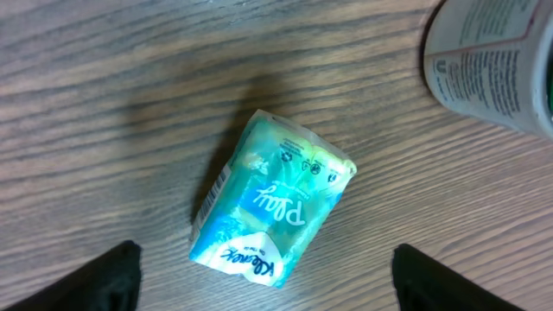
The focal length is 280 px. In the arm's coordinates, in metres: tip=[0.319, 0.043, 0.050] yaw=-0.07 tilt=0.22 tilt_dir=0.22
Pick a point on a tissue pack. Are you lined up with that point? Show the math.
Tissue pack: at (272, 203)
Where the gripper would land: (263, 222)
Gap right in the picture ≈ 0.003 m
Gap up in the picture ≈ 0.008 m
Picture right, in the arm's axes = (cos(yaw), sin(yaw)) = (cos(-0.07), sin(-0.07)) = (0.998, -0.070)
Picture up, in the arm's axes = (-sin(yaw), cos(yaw)) = (0.070, 0.998)
Move = gap right × picture right + gap up × picture up = 0.003 × (0.998, -0.070) + 0.008 × (0.070, 0.998) = (0.004, 0.008) m
Target = tip + move = (0.319, 0.043) + (0.004, 0.008) = (0.323, 0.051) m
Length of the move = √(0.004² + 0.008²) = 0.009 m
Lined up (within 0.02 m)? 0.009 < 0.02, so yes
